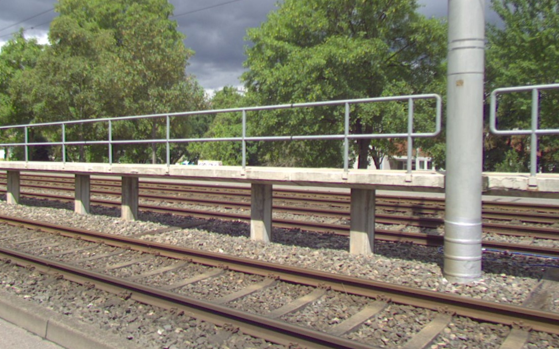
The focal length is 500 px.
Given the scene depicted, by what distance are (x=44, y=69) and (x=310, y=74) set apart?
1699 cm

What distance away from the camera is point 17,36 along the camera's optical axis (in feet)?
115

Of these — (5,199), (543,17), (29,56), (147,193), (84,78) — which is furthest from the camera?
(29,56)

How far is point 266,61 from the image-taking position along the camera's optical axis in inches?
1064

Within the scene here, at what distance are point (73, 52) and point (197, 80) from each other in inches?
368

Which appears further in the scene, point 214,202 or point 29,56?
point 29,56

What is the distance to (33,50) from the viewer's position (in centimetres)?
3366

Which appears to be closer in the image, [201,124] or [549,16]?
[549,16]

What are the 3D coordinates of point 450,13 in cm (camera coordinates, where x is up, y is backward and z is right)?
(167, -551, 180)

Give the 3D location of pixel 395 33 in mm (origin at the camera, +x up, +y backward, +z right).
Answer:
(8138, -30337, 6792)

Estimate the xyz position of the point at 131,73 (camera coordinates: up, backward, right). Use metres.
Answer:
(5.39, -26.57, -8.08)

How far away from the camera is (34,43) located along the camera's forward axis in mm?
34958

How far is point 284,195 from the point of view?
14.7m

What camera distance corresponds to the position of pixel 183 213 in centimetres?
1053

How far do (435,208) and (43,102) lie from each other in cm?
2991

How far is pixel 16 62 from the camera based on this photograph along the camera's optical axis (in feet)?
112

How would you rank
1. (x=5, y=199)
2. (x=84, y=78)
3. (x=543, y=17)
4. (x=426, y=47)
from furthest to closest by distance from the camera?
(x=84, y=78)
(x=426, y=47)
(x=543, y=17)
(x=5, y=199)

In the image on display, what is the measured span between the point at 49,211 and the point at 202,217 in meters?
3.50

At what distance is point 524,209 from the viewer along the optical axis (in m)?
11.1

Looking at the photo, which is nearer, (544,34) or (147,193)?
(147,193)

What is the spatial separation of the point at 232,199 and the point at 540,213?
7011 mm

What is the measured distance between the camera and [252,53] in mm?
28487

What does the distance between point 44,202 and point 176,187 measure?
4.90 m
